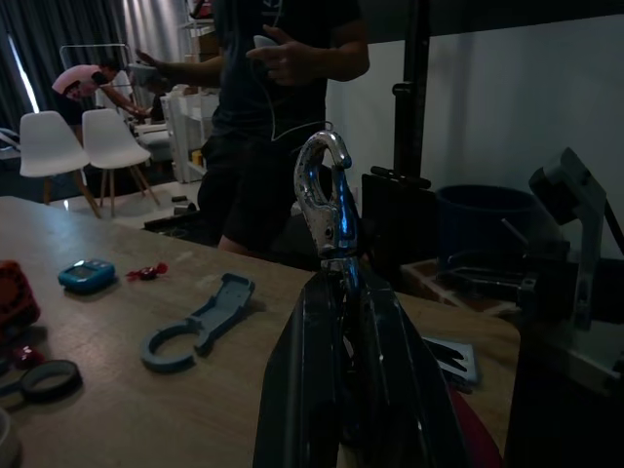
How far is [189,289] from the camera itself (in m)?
0.46

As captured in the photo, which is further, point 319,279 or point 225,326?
point 225,326

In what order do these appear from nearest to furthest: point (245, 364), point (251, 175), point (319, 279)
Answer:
point (319, 279), point (245, 364), point (251, 175)

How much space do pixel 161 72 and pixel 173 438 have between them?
873mm

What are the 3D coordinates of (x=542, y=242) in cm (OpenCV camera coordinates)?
(19.1, 0.5, 32.0)

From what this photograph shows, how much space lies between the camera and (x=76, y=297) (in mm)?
451

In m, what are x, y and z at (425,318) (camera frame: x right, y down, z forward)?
(0.117, 0.086, 0.404)

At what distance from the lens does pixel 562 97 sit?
85.4cm

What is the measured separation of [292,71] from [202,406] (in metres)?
0.65

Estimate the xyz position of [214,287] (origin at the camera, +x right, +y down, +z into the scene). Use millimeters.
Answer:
(-120, 61, 466)

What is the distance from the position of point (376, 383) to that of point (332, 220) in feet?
0.15

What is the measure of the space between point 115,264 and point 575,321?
521 mm

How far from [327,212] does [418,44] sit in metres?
1.01

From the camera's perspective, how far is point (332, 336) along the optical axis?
74 mm

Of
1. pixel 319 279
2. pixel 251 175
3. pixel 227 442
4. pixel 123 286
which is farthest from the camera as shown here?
pixel 251 175

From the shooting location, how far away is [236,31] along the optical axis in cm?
90.4

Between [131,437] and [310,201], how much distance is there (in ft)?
0.89

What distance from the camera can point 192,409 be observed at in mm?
307

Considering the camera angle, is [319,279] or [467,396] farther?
[467,396]

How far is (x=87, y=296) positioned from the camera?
0.45 m

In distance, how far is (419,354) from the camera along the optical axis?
72 millimetres

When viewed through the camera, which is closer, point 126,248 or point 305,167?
point 305,167

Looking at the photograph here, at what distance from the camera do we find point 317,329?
0.07m
